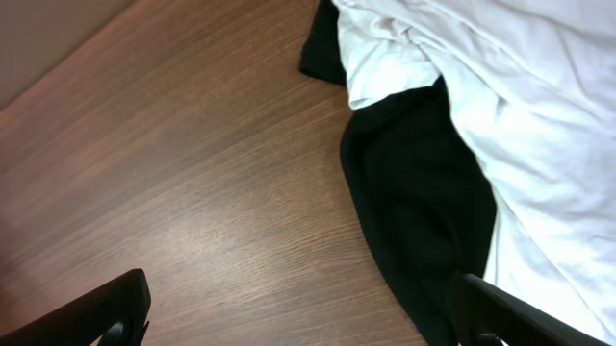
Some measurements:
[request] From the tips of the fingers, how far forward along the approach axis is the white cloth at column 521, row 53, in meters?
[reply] 0.159 meters.
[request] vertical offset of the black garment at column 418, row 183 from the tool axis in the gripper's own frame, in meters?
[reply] Down 0.038 meters.
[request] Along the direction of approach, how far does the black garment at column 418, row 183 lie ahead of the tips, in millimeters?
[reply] 147 millimeters.
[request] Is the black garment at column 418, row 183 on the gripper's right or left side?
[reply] Right.
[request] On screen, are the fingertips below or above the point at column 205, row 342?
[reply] Above.
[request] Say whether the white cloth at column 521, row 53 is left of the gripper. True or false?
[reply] False.
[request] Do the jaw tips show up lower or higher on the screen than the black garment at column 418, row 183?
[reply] Lower.
